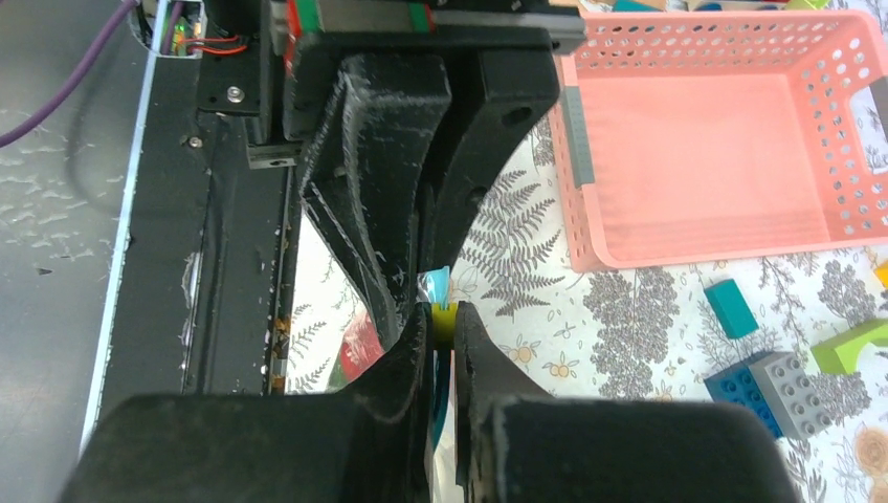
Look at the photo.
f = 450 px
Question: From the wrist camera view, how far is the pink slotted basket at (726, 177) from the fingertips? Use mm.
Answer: 412 mm

